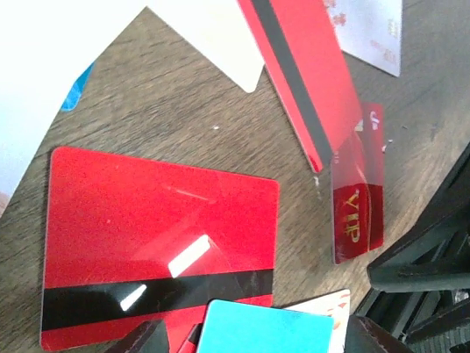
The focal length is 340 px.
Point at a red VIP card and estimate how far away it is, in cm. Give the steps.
Position in the image: (358, 164)
Endpoints: (357, 126), (357, 255)
Size in pixels = 255 - 126 = 129 px
Actual size: about 7.2 cm
Depth = focal length * actual size / size in pixels = 340 * 7.2 / 129 = 19.0 cm
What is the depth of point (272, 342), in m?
0.148
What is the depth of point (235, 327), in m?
0.133
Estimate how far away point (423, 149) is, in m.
0.251
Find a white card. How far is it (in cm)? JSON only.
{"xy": [367, 25], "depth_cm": 18.8}
